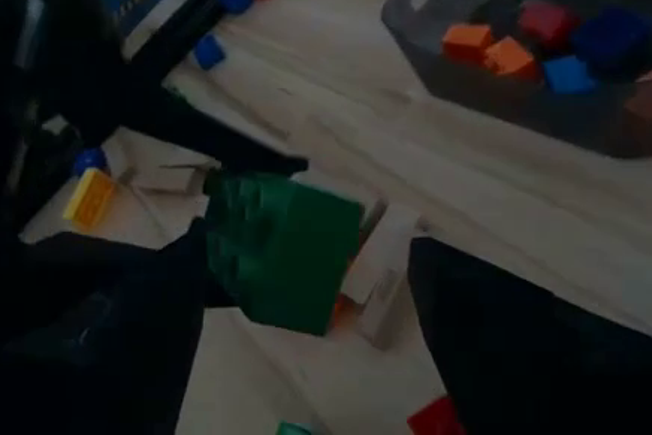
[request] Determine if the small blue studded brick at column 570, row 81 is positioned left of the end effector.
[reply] No
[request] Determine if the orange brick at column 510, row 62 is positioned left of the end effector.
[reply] No
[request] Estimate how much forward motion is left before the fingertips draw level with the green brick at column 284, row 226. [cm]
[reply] Approx. 1.5 cm.
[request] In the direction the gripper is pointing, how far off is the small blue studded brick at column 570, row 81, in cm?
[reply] The small blue studded brick at column 570, row 81 is 20.9 cm ahead.
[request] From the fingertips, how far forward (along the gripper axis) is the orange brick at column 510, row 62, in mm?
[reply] About 244 mm along the axis.
